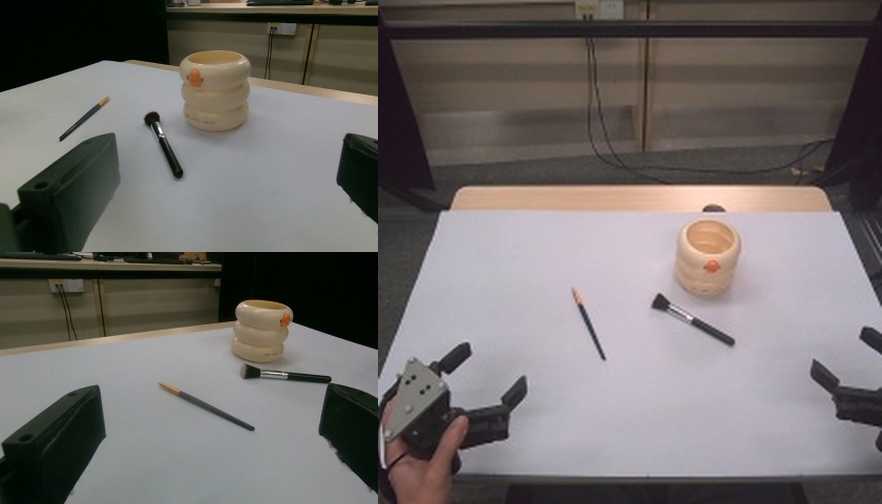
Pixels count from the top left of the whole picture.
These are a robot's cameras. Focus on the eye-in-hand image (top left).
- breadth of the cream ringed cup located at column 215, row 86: 10 centimeters
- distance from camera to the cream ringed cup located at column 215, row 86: 29 centimeters
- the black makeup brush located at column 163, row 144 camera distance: 30 centimeters
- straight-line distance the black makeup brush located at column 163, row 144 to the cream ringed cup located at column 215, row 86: 10 centimeters
